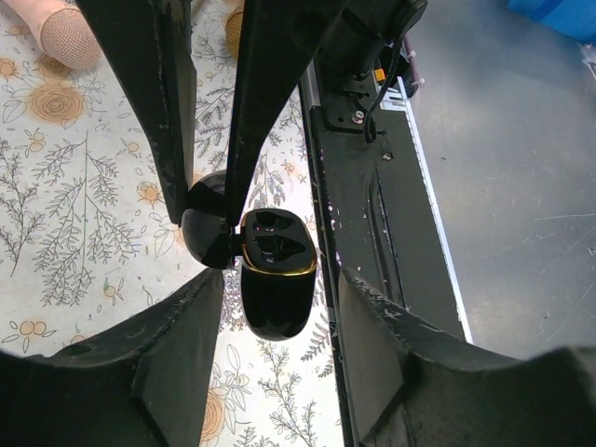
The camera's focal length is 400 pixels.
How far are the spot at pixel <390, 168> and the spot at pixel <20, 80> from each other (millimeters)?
364 millimeters

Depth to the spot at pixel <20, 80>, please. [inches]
13.6 inches

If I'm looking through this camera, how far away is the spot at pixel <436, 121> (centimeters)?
49.4 centimeters

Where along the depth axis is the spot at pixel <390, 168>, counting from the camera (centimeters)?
43.7 centimeters

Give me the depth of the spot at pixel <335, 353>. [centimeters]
34.0 centimeters

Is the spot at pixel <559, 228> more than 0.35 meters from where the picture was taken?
Yes

